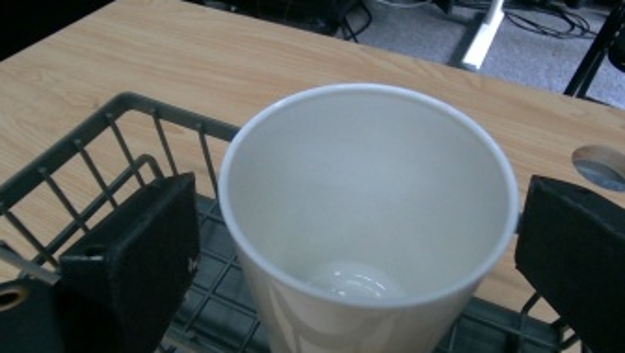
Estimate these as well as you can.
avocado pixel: Avocado not found
can see the white paper cup: Yes
